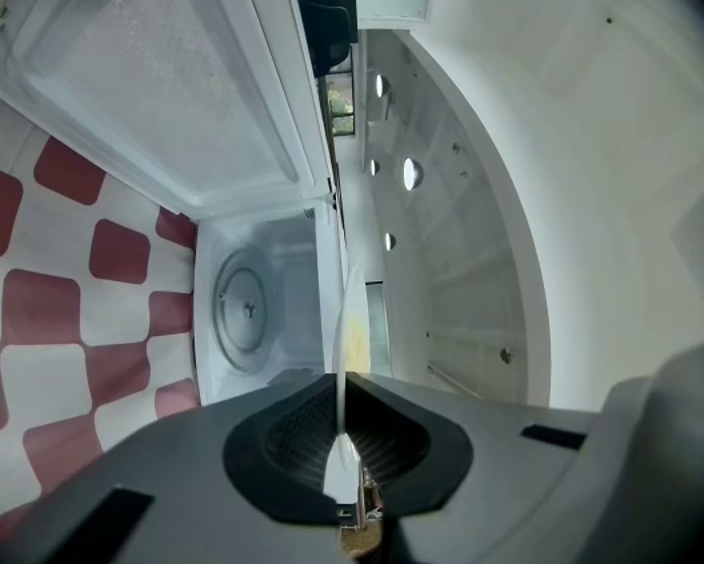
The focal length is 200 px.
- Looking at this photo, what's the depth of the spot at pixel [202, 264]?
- 0.9 ft
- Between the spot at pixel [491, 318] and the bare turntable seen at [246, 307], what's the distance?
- 12.8 ft
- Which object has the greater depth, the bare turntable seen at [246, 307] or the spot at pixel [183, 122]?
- the bare turntable seen at [246, 307]
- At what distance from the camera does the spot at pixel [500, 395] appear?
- 9.2 ft
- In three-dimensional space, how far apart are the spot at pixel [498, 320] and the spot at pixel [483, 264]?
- 3.3 ft
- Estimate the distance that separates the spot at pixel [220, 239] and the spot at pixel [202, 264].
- 0.2 ft
